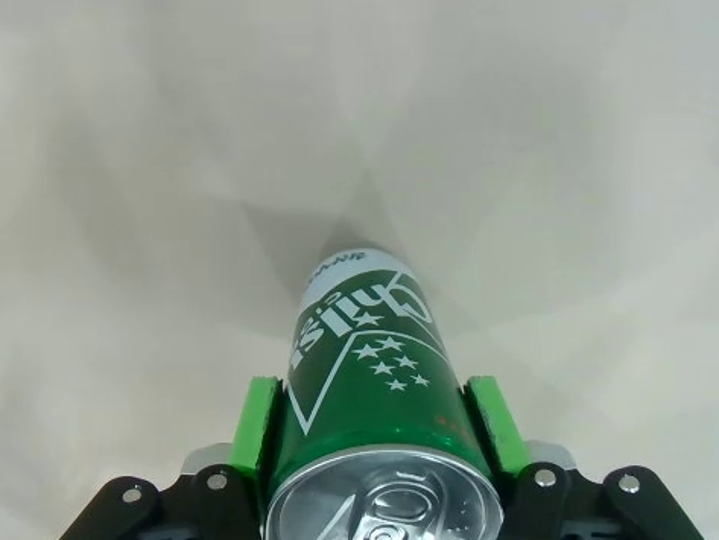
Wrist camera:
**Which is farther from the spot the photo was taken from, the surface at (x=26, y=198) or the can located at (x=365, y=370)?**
the surface at (x=26, y=198)

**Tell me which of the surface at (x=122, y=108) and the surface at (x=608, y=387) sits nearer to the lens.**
the surface at (x=122, y=108)

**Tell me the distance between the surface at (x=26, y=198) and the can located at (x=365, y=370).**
184 mm

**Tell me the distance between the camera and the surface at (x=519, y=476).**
103 mm

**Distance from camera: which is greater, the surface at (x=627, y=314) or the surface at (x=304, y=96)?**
the surface at (x=627, y=314)

